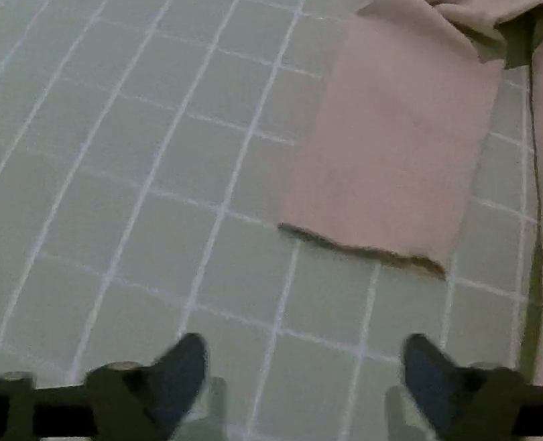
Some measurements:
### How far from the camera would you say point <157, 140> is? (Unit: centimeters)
24.0

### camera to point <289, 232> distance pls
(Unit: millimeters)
228

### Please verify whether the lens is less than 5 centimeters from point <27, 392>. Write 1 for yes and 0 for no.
0

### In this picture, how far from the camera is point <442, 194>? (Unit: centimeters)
24.5

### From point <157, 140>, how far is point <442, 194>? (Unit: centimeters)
14.7

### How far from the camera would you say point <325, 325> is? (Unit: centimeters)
21.2

